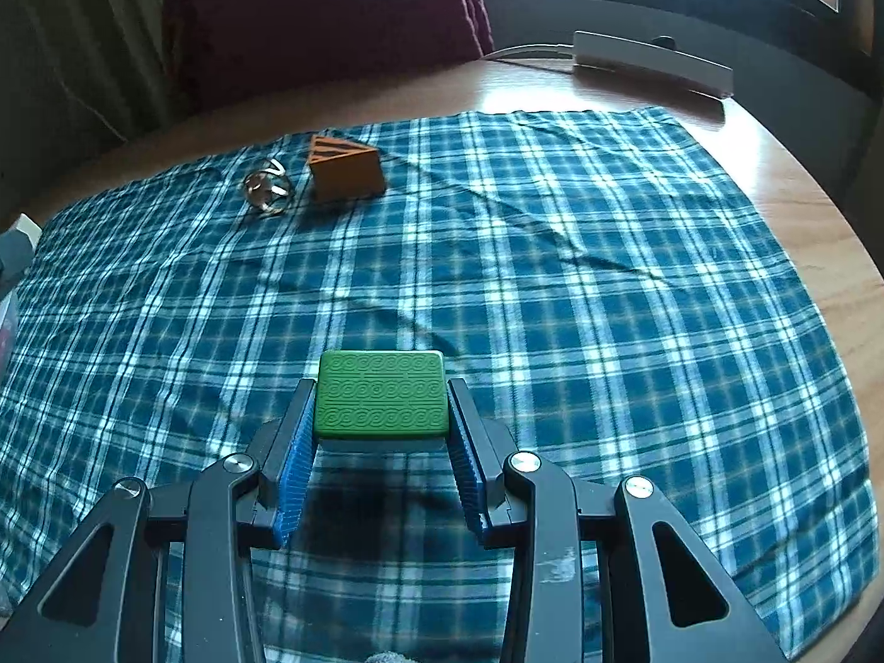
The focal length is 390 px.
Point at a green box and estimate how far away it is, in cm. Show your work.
Location: (381, 402)
Endpoints: (315, 394), (447, 395)
Apparent span = √((447 − 315)² + (395 − 394)²) = 132 px
Actual span ≈ 3.6 cm
Distance = focal length × actual span / apparent span = 390 × 3.6 / 132 = 10.6 cm
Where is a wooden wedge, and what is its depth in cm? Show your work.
Location: (346, 167)
Endpoints: (310, 169), (380, 162)
Apparent span = √((380 − 310)² + (169 − 162)²) = 70 px
Actual span ≈ 4.0 cm
Distance = focal length × actual span / apparent span = 390 × 4.0 / 70 = 22.3 cm
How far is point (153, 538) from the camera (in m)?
0.054
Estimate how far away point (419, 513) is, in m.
0.105
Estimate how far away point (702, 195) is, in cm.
16.8
